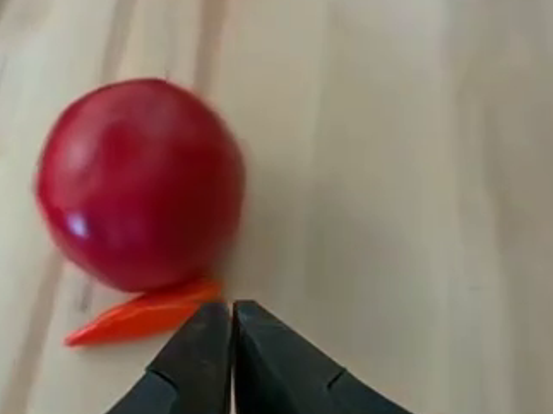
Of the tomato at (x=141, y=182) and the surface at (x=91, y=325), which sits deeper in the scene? the surface at (x=91, y=325)
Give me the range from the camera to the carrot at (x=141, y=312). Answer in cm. ~18.0 cm
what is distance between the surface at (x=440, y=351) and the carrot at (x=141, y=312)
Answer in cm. ~9.5 cm
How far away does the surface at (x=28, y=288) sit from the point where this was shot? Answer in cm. ~19.6 cm
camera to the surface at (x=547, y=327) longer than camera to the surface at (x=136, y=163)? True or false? true
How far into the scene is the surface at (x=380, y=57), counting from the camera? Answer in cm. ~23.2 cm
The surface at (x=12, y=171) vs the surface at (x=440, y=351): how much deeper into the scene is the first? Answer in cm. ~4.4 cm
